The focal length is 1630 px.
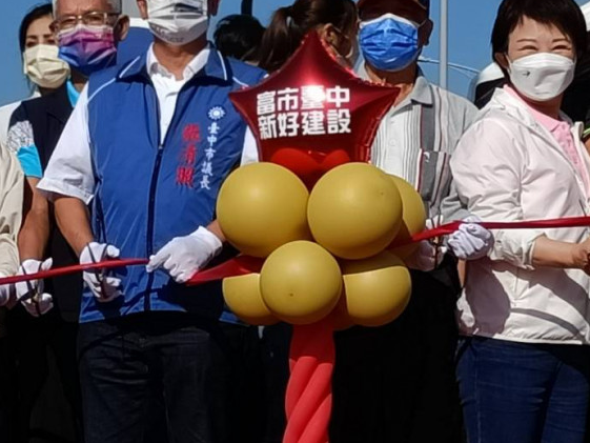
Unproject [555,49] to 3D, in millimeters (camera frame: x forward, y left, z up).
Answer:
(5121, -812, 534)

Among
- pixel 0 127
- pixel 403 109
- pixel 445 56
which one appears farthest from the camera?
pixel 445 56

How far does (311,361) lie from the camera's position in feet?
15.6

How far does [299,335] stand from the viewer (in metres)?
4.77

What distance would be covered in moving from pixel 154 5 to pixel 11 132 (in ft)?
3.93

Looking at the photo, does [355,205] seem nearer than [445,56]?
Yes

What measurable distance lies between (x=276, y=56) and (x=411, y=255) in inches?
47.4

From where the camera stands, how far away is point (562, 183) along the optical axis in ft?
16.5

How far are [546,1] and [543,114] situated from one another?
1.16 ft

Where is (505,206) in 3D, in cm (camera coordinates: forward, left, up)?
(493, -63, 4)

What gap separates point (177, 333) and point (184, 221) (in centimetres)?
36

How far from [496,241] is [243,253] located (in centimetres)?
77

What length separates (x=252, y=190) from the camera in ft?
15.2

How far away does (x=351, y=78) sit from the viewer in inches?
184

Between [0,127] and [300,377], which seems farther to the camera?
[0,127]

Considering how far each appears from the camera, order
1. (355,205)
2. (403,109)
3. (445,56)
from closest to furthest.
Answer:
(355,205), (403,109), (445,56)

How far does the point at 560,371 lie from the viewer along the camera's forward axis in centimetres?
501

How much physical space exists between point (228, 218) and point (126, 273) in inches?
27.2

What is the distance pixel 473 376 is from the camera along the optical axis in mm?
5052

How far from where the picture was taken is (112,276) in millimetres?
5134

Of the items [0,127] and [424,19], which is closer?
[424,19]

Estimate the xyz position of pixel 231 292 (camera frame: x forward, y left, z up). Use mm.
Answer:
(4746, 184, -206)

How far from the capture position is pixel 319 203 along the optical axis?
4.60m
